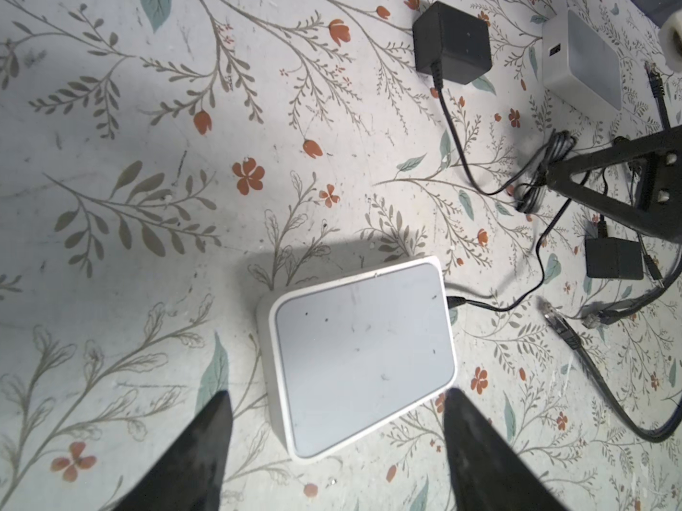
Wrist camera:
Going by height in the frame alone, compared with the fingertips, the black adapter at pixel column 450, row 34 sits higher.
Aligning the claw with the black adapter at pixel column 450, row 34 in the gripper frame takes 0.08 metres to the right and 0.10 metres up.
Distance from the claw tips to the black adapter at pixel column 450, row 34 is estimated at 0.22 metres.
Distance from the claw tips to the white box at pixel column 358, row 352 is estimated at 0.06 metres.
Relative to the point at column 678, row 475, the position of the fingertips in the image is higher.
